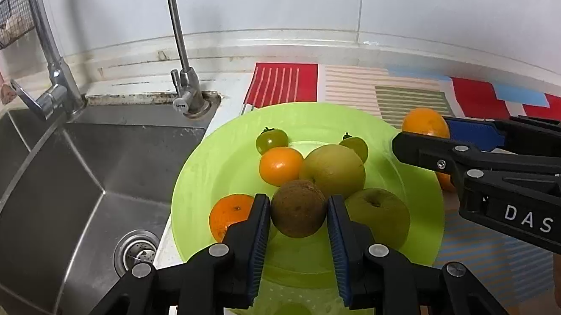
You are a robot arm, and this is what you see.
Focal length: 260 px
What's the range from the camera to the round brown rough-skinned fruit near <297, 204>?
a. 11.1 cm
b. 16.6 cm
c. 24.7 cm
a. 11.1 cm
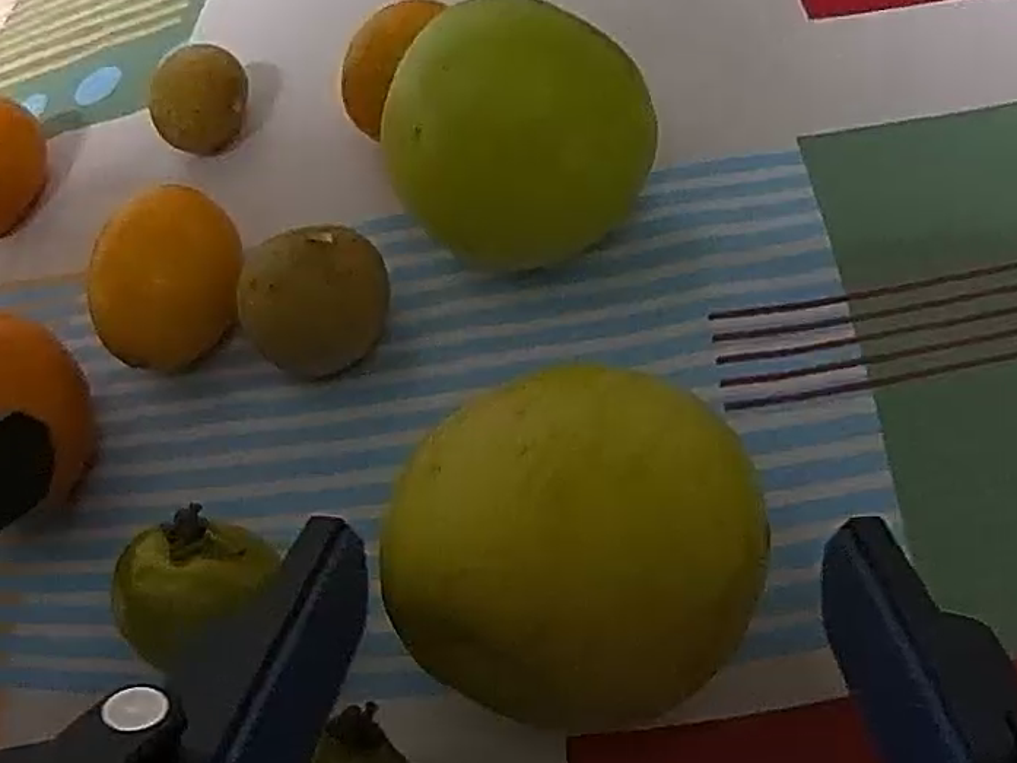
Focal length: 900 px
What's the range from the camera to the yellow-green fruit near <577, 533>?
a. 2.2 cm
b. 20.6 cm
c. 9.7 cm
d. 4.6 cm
c. 9.7 cm
